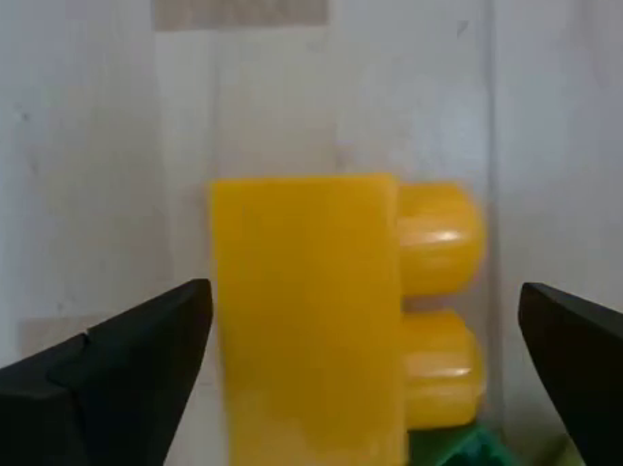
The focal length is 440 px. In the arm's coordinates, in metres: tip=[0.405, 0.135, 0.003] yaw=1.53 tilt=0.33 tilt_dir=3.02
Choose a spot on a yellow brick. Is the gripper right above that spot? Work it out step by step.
Yellow brick: pixel (327, 315)
Spot straight below the gripper: (368, 297)
Gap right in the image ≈ -0.011 m
Gap up in the image ≈ -0.001 m
Image right, in the arm's axes = (cos(yaw), sin(yaw)) = (cos(1.53), sin(1.53)) = (0.041, 0.999)
Image up, in the arm's axes = (-sin(yaw), cos(yaw)) = (-0.999, 0.041)
Move = gap right · image right + gap up · image up = -0.011 · (0.041, 0.999) + (-0.001) · (-0.999, 0.041) = (0.001, -0.011) m
New position = tip + move = (0.405, 0.135) + (0.001, -0.011) = (0.406, 0.124) m
Distance to move = √(0.001² + (-0.011)²) = 0.011 m
Lined up (within 0.02 m)? 0.011 < 0.02, so yes
